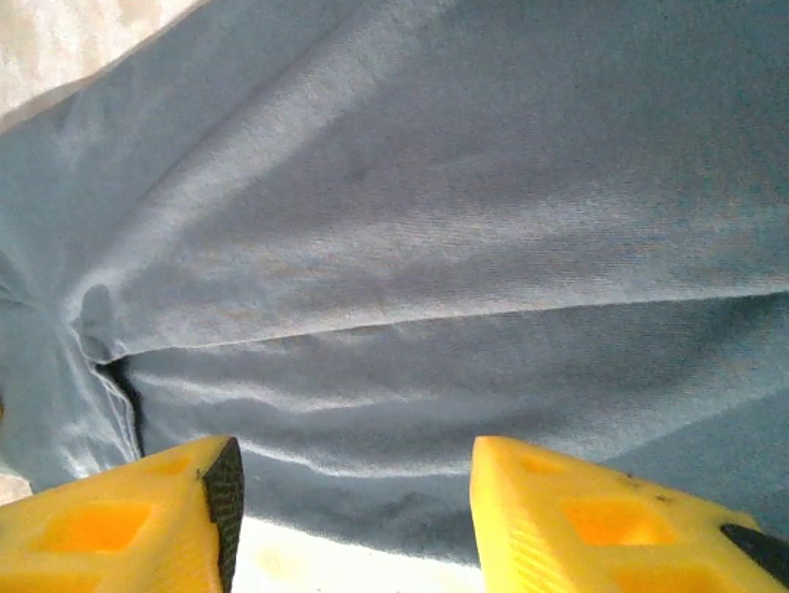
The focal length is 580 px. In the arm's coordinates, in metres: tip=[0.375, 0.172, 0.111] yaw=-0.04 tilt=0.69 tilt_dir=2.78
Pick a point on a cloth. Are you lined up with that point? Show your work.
Cloth: pixel (471, 173)
Spot straight below the gripper: (560, 303)
Offset right in the picture ≈ -0.029 m
Offset up in the picture ≈ 0.035 m
Picture right, in the arm's axes = (cos(yaw), sin(yaw)) = (cos(-0.04), sin(-0.04)) = (0.999, -0.040)
Picture up, in the arm's axes = (-sin(yaw), cos(yaw)) = (0.040, 0.999)
Move = offset right × picture right + offset up × picture up = -0.029 × (0.999, -0.040) + 0.035 × (0.040, 0.999) = (-0.028, 0.036) m
Goal = tip + move = (0.375, 0.172) + (-0.028, 0.036) = (0.347, 0.208) m
Distance to move = √((-0.028)² + 0.036²) = 0.046 m
Lined up (within 0.02 m)? 0.046 ≥ 0.02, so no
